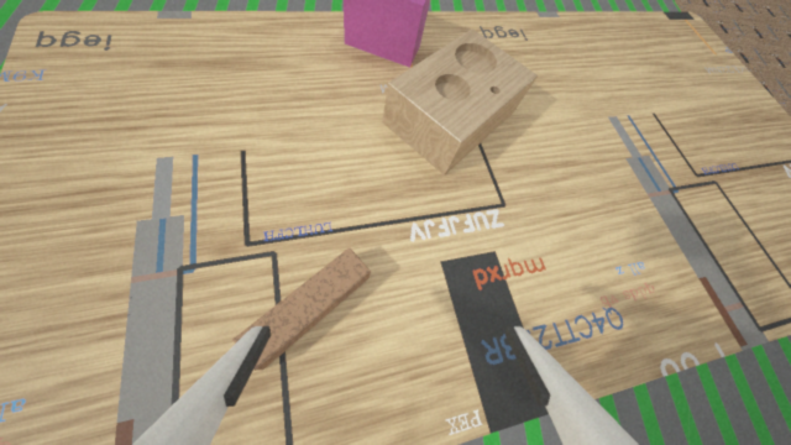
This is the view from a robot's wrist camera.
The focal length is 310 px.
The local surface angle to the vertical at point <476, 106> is 90°.
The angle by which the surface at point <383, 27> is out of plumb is 0°.
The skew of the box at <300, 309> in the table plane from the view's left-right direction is 43°.
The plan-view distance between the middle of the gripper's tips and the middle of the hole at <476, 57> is 0.208 m.
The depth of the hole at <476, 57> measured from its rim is 0.007 m.
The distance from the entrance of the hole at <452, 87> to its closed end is 0.008 m.
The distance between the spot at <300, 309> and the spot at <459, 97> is 0.176 m.
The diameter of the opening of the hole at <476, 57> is 0.032 m.
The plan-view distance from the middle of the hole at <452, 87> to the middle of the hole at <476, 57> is 0.039 m.
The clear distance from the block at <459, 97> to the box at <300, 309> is 0.093 m.
